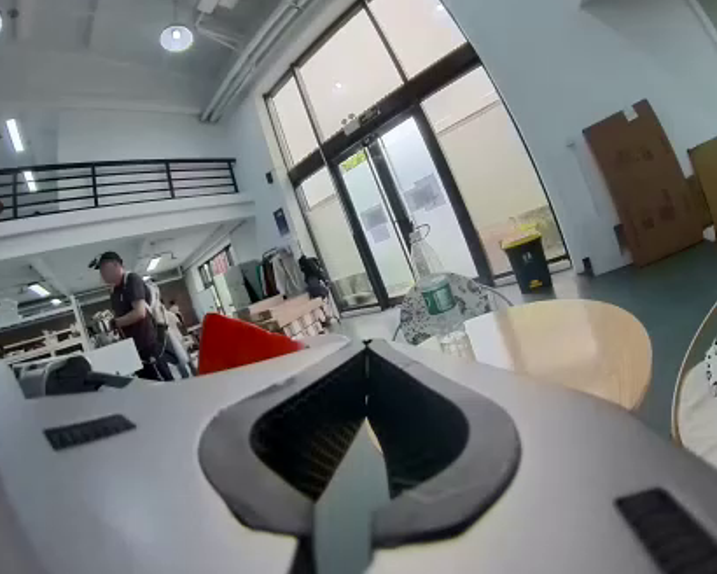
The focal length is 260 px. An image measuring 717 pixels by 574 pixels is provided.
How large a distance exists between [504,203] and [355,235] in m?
2.044

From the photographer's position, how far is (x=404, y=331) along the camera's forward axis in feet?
3.720

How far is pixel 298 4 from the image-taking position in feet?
7.469

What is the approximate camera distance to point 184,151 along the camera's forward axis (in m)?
3.896

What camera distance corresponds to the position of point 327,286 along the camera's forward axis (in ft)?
13.399

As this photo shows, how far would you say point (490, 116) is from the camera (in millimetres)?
2209

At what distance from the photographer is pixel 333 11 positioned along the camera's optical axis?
2433mm

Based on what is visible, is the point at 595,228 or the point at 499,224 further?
the point at 499,224

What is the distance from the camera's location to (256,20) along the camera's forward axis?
9.265ft

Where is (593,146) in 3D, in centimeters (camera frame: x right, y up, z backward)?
(188.6, 99.0, -145.4)

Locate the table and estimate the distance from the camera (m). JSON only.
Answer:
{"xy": [577, 345], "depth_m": 0.417}

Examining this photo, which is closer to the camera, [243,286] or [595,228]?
[595,228]

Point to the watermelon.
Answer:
(238, 345)

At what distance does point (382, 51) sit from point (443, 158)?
170.6cm

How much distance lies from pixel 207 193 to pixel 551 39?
5.460m

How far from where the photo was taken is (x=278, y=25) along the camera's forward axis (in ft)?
8.465

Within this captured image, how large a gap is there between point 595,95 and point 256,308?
4486 millimetres

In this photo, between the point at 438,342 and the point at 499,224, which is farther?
the point at 499,224

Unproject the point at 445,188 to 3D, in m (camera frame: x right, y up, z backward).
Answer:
(1.009, 1.108, -2.802)
